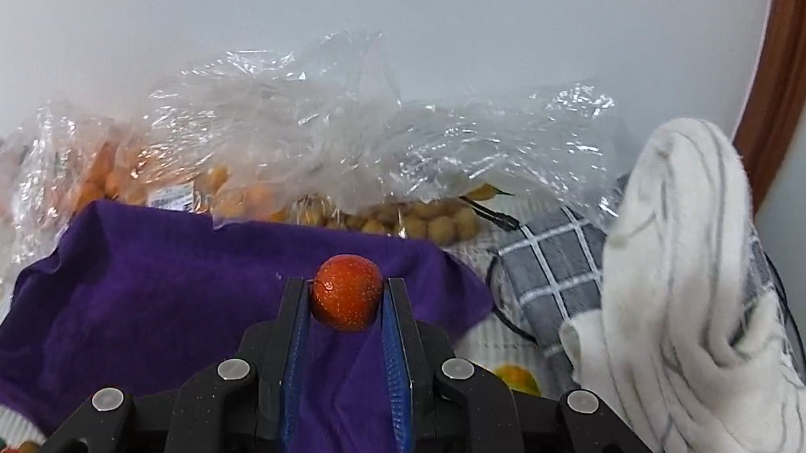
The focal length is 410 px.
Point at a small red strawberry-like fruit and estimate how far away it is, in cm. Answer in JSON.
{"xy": [346, 290], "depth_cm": 11.0}
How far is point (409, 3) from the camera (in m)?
0.325
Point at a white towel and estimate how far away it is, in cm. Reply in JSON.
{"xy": [651, 362], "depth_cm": 17.4}
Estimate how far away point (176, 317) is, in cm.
29.0
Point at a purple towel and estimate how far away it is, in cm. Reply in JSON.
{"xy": [141, 296], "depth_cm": 30.4}
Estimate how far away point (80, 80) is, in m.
0.415
